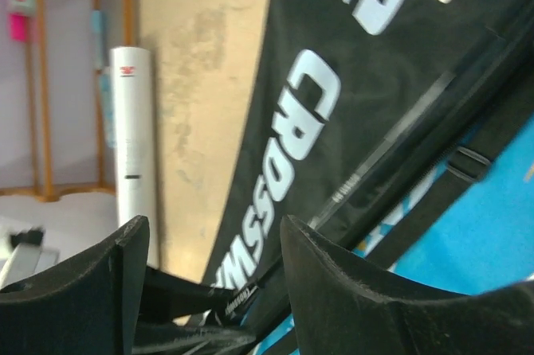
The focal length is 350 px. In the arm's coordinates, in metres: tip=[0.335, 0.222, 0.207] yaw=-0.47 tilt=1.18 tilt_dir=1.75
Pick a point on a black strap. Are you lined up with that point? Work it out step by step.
Black strap: at (520, 99)
Where the gripper would land if lowered straight down: (418, 197)
Error right in the image: about 0.056 m
Error up in the image: about 0.061 m
Image right, in the arm's axes = (cos(yaw), sin(yaw)) = (cos(-0.47), sin(-0.47)) = (0.892, -0.453)
Image up, in the arm's axes = (-sin(yaw), cos(yaw)) = (0.453, 0.892)
Move = error right * image right + error up * image up = 0.056 * (0.892, -0.453) + 0.061 * (0.453, 0.892) = (0.078, 0.029) m
Goal = tip + move = (0.335, 0.222) + (0.078, 0.029) = (0.413, 0.251) m
Length of the move = sqrt(0.078^2 + 0.029^2) = 0.083 m
Lined up (within 0.02 m)? 0.083 >= 0.02, so no
